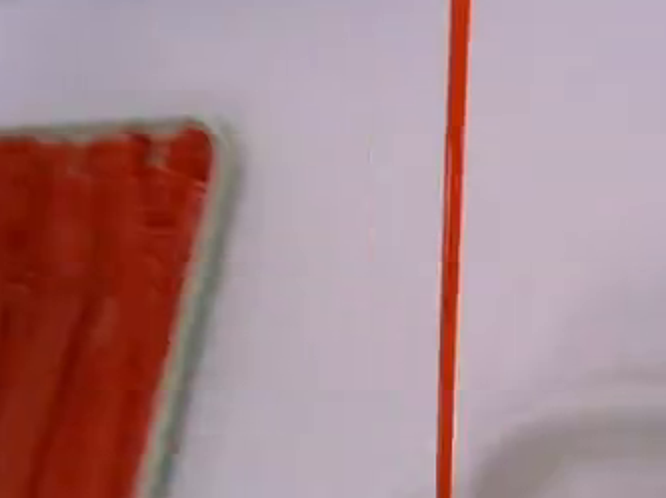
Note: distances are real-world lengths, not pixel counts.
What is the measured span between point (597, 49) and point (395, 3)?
11.1 centimetres

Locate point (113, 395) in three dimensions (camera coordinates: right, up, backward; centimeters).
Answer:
(-10.7, -7.2, -39.6)

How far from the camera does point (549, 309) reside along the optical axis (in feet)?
0.99

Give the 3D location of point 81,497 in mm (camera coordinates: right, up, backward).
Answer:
(-121, -120, -385)

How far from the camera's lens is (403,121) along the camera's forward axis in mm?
371

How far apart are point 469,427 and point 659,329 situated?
0.270 ft

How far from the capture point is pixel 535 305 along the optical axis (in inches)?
12.00

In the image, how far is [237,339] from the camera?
0.38 m

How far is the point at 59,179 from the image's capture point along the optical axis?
0.47m

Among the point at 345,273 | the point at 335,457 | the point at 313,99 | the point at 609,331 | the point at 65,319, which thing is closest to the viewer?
the point at 609,331

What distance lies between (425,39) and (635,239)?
148mm

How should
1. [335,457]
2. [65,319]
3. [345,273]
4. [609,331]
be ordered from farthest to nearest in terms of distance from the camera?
[65,319] → [345,273] → [335,457] → [609,331]

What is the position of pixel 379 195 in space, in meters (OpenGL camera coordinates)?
(0.022, 0.024, -0.364)

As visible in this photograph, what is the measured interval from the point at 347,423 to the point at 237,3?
0.25 meters

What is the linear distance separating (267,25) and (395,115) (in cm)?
10.8

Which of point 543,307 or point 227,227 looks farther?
point 227,227

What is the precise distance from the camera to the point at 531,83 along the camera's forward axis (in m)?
0.34

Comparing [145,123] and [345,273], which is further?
[145,123]

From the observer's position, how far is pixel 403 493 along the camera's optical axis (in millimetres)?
308

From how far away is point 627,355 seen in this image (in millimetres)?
278

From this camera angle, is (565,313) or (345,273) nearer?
(565,313)

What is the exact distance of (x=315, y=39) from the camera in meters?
0.42

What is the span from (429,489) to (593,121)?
164 millimetres
